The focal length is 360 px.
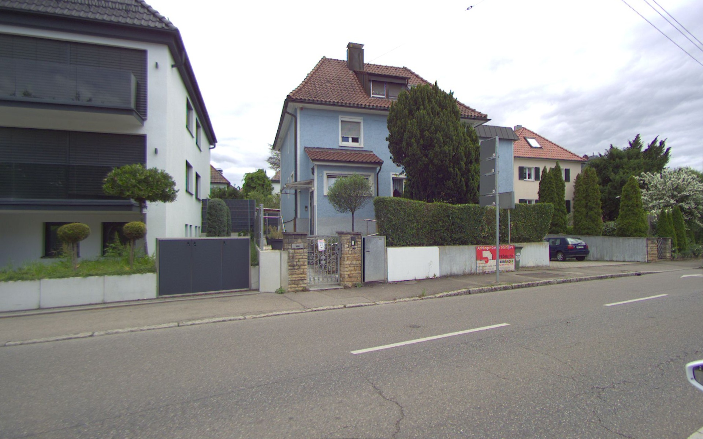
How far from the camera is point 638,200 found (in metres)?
20.3

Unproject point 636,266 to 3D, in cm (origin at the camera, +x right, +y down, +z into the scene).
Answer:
(1152, 173, 1468)

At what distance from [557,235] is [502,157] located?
20.4 ft

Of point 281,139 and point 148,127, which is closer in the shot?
point 148,127

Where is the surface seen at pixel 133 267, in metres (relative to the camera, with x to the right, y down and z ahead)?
(-4.65, 0.93, 7.58)

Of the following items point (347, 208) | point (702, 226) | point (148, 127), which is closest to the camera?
point (148, 127)

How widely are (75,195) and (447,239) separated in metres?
11.1

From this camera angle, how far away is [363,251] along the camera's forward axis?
32.3 ft

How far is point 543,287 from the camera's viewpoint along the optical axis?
9.67 metres

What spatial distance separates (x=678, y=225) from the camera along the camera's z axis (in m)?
21.3

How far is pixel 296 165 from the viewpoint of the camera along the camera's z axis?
58.0 ft

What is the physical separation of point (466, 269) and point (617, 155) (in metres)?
28.1

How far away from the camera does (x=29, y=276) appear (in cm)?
675

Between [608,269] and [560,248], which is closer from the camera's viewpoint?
[608,269]

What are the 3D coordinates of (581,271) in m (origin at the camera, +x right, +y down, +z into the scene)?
(7.80, 1.63, 12.40)

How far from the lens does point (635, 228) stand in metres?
19.7

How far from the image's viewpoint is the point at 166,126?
1199cm

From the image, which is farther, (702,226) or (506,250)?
(702,226)

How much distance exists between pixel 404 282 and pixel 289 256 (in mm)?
3173

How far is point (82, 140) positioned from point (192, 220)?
22.6 ft

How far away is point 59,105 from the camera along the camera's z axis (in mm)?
9875

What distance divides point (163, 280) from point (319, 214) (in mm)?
9109

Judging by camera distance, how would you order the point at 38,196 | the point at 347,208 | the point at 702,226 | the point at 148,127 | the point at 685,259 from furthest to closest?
the point at 702,226
the point at 685,259
the point at 347,208
the point at 148,127
the point at 38,196
